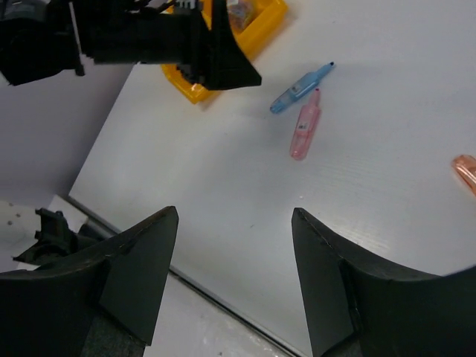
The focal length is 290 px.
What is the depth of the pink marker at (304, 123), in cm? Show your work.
Physical size ≈ 2.8 cm
Opposite edges: (297, 121), (315, 127)
Apparent size = sqrt((315 - 297)^2 + (127 - 121)^2) = 19 px
Distance = focal length * physical size / apparent size = 290 * 2.8 / 19 = 42.7 cm
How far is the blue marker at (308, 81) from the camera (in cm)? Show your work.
Physical size ≈ 11.7 cm
Opposite edges: (271, 111), (333, 62)
Apparent size = sqrt((333 - 271)^2 + (111 - 62)^2) = 79 px
Distance = focal length * physical size / apparent size = 290 * 11.7 / 79 = 42.9 cm
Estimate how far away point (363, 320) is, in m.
0.060
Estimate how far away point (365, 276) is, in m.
0.064
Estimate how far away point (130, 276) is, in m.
0.090
